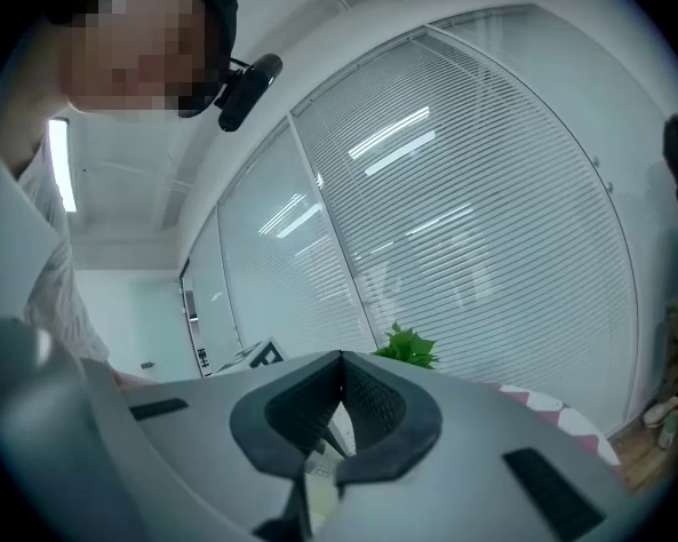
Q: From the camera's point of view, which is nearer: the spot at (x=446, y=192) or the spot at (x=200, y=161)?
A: the spot at (x=446, y=192)
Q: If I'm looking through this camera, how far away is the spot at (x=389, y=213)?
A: 628 mm
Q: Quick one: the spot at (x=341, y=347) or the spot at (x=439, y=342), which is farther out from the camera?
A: the spot at (x=341, y=347)
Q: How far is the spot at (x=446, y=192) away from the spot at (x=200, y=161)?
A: 3190 mm
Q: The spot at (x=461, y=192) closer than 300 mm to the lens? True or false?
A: false
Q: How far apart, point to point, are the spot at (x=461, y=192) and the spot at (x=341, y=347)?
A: 783 mm
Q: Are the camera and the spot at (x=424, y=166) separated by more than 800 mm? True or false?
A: false
